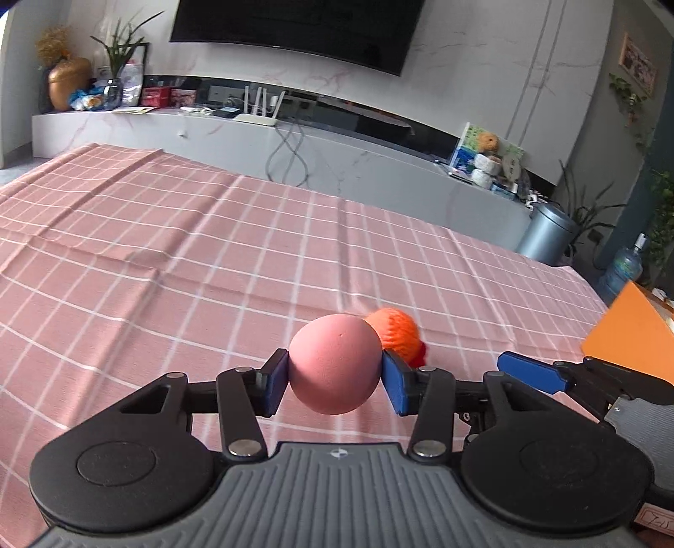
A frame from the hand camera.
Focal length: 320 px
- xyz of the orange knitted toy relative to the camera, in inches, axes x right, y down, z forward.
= (1.5, 1.2, 7.9)
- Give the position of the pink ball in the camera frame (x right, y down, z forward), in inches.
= (0.0, 1.1, 4.9)
